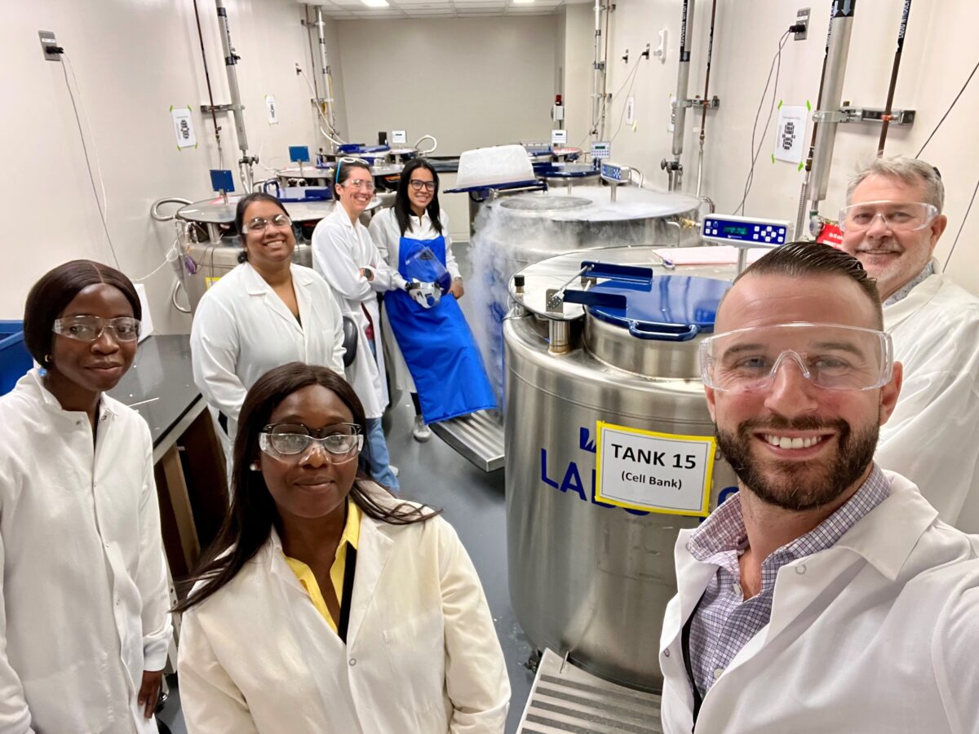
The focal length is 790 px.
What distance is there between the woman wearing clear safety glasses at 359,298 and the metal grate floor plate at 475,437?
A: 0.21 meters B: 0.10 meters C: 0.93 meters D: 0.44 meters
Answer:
C: 0.93 meters
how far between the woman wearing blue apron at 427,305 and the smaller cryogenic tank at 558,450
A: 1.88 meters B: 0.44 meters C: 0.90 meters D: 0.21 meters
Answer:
A: 1.88 meters
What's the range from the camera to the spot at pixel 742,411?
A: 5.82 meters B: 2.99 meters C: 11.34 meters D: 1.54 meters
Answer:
D: 1.54 meters
